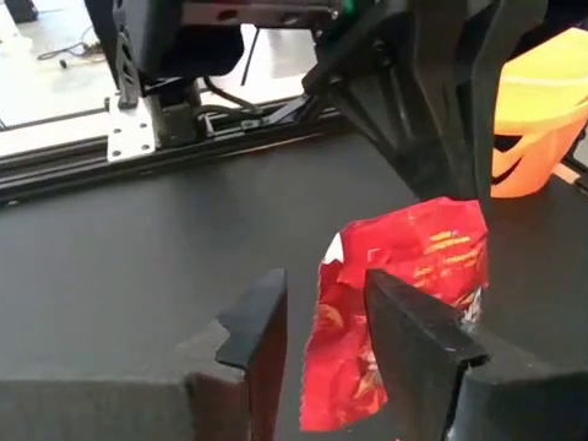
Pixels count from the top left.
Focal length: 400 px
Query: Gust hitting the red packet near (420, 243) on its centre-facing side: would it move left or right in the photo?
Result: right
Query: Would you be wrong to say the red packet near (420, 243) is in neither the centre nor the left of the picture?
Result: no
Query: Measuring x from the photo's centre, increasing to the left, is the orange bucket near (560, 96)'s horizontal error negative or positive?
Result: negative
Query: If you stood in front of the camera looking at it, would the orange bucket near (560, 96) be on your left?
Result: yes
